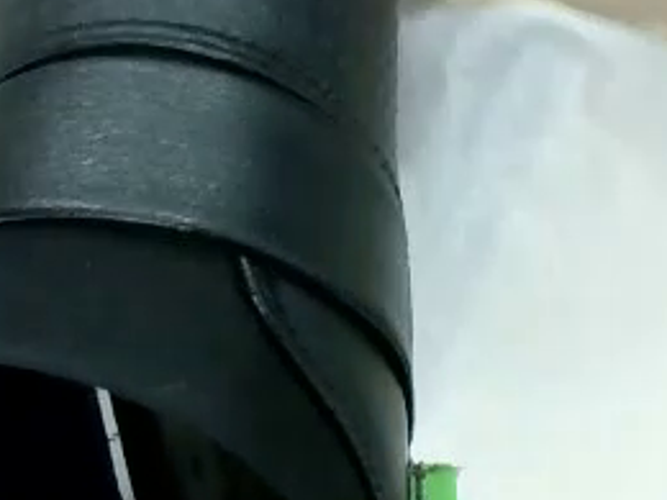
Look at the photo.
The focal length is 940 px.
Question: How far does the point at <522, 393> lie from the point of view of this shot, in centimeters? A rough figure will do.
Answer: 30cm

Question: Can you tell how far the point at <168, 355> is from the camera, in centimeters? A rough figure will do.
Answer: 10cm

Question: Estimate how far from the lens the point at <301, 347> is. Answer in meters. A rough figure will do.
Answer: 0.10m

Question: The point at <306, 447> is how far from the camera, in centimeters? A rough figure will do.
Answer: 10cm

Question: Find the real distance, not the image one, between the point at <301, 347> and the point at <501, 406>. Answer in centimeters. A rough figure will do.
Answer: 21cm

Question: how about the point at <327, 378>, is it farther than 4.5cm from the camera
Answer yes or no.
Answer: yes

